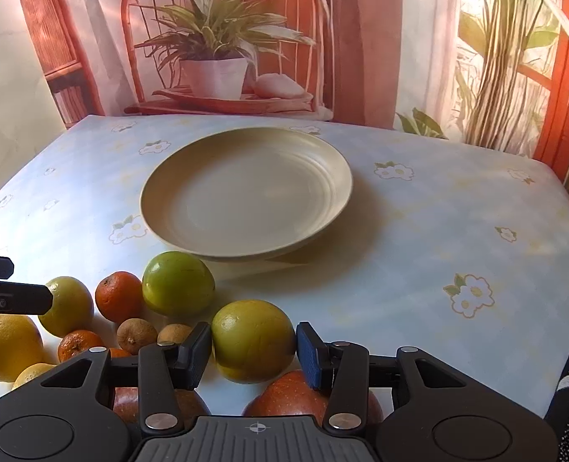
the tablecloth at (x=415, y=257) distance from lens: 23.9 cm.
the yellow-green citrus at (x=253, y=340) distance from lens: 12.7 cm.
pixel (x=257, y=367) distance from lens: 12.5 cm.
pixel (x=173, y=120) distance from lens: 45.8 cm.
pixel (x=516, y=262) distance from lens: 22.8 cm.
pixel (x=20, y=108) distance from lens: 69.4 cm.
range to pixel (x=27, y=150): 78.4 cm.
pixel (x=316, y=153) distance to camera: 31.9 cm.
